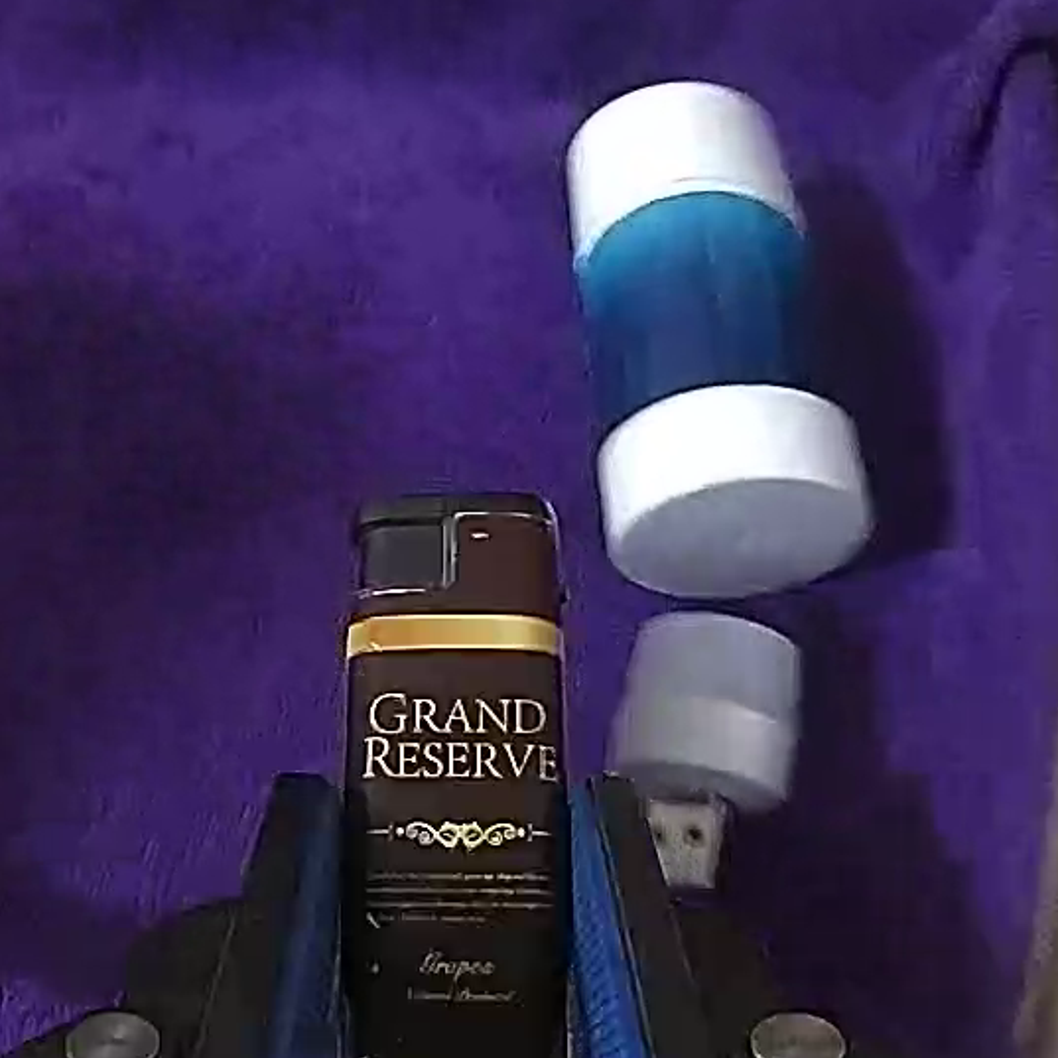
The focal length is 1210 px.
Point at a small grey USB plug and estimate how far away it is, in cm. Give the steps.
Position in the image: (706, 692)
Edges: (613, 733), (791, 768)
Size in pixels = √((791 − 613)² + (768 − 733)²) = 181 px
True size ≈ 2.3 cm
Distance from the camera = focal length × true size ÷ size in pixels = 1210 × 2.3 ÷ 181 = 15.4 cm
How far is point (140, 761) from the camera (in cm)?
18.1
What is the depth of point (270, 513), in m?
0.199
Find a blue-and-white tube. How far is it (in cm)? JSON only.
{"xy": [706, 343], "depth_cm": 16.1}
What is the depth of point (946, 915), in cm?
12.8
